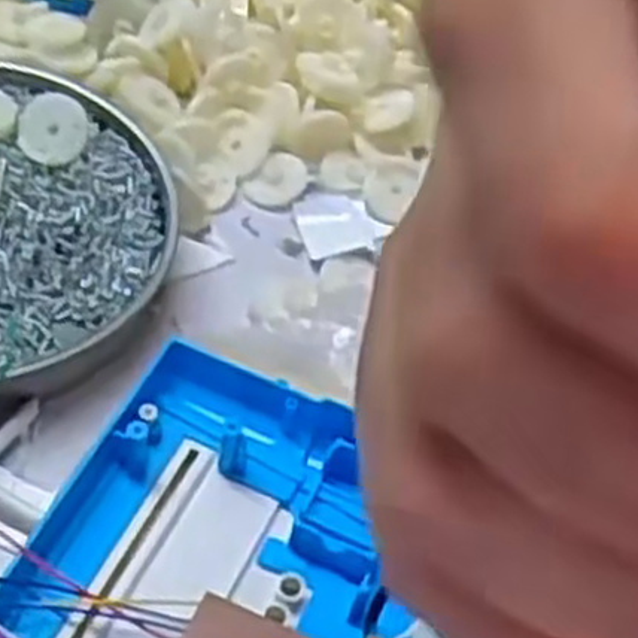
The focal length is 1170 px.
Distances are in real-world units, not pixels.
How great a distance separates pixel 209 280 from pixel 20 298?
6.1 centimetres

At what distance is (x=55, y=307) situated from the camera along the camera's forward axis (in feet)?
1.188

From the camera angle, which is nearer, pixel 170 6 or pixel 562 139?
pixel 562 139

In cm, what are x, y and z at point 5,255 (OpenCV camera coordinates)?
(-9.8, -2.0, 36.7)

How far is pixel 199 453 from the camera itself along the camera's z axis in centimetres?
29.7

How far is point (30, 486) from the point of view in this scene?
1.052 ft

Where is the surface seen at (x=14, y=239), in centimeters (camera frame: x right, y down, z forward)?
(-9.6, -2.5, 37.2)

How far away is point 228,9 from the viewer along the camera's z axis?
433 millimetres

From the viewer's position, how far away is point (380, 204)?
0.410 metres

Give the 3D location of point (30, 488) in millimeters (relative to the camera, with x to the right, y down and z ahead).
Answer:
(-79, 47, 320)

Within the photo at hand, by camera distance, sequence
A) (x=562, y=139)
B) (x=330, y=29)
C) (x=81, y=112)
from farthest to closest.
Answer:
(x=330, y=29), (x=81, y=112), (x=562, y=139)

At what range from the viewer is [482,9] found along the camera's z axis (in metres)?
0.110

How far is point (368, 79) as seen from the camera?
0.427m

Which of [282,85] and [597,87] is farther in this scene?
[282,85]

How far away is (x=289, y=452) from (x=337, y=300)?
0.078 meters

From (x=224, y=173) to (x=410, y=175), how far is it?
0.065 m

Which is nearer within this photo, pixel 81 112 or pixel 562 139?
pixel 562 139

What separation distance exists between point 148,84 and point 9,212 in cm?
7.0

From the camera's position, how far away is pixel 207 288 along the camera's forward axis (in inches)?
15.02

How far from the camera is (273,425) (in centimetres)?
30.2

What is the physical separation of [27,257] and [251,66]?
0.108 metres

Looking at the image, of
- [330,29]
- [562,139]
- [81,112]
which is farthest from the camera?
[330,29]

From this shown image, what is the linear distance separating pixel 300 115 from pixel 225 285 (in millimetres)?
72
